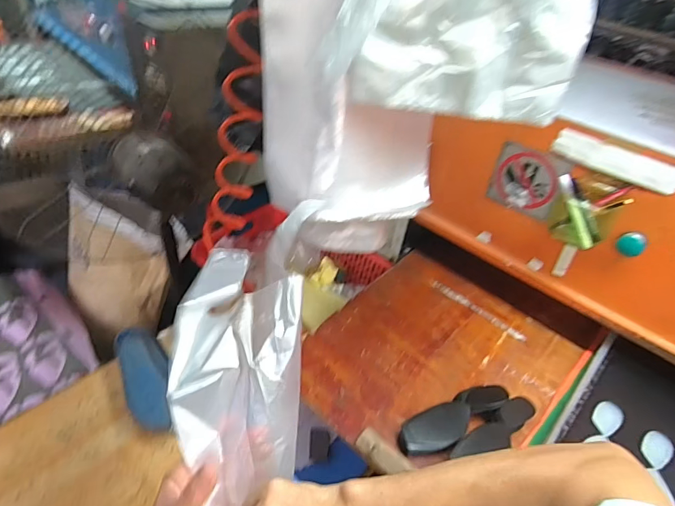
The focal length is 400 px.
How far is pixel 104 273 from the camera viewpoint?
152.6 cm

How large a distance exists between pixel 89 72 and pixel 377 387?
1835mm

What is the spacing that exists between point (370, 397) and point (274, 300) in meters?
0.372

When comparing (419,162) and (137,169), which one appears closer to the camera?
(419,162)

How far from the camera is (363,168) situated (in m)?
0.564

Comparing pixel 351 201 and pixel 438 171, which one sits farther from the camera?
pixel 438 171

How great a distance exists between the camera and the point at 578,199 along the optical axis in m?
0.667

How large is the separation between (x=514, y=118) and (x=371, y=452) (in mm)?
525

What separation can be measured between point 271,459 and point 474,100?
1.482ft

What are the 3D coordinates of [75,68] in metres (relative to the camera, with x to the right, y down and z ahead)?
(-1.123, -0.794, 1.721)

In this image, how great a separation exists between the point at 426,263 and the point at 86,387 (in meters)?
0.843

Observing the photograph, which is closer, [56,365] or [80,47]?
[56,365]

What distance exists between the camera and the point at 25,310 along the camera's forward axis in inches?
57.84

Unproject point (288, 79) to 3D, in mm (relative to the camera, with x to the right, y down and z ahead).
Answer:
(-66, -235, 545)

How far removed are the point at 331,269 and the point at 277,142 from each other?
60.8cm

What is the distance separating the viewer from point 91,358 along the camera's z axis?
1426mm

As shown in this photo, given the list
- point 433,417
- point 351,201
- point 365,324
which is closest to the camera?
point 351,201

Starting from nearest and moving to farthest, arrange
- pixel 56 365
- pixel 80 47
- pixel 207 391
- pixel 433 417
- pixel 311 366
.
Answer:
pixel 207 391 → pixel 433 417 → pixel 311 366 → pixel 56 365 → pixel 80 47

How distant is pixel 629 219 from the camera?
688 mm

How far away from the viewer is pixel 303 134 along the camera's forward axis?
0.545 m

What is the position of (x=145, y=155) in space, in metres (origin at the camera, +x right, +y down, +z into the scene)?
(-0.418, -0.213, 0.875)

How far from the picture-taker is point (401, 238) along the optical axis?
102.8cm

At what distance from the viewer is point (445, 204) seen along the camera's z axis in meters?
0.920
